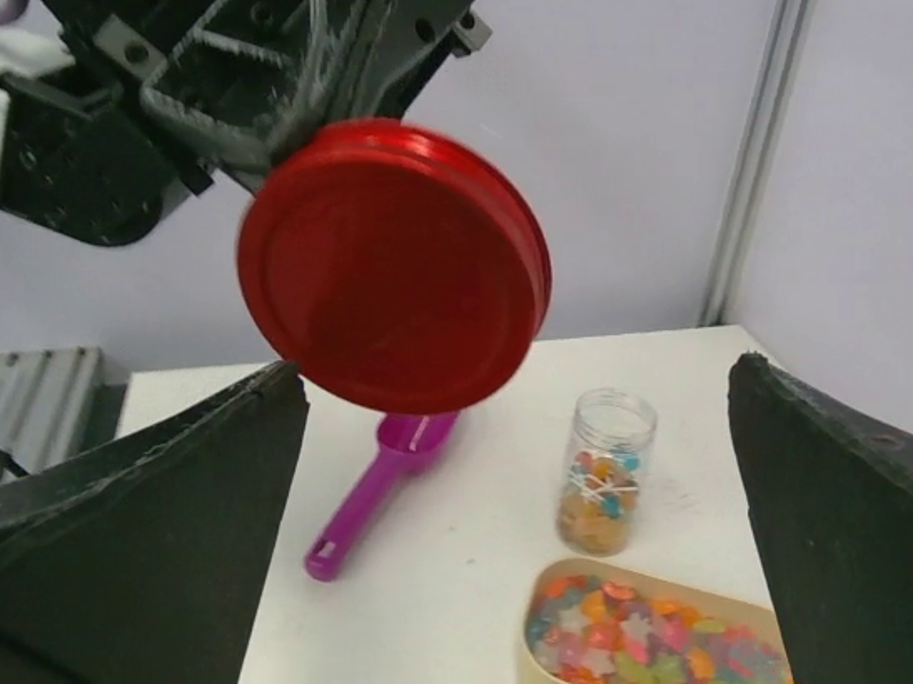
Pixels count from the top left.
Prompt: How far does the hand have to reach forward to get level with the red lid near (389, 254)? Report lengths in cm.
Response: The red lid near (389, 254): 1.2 cm.

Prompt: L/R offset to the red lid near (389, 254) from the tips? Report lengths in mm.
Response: That's 24 mm left.

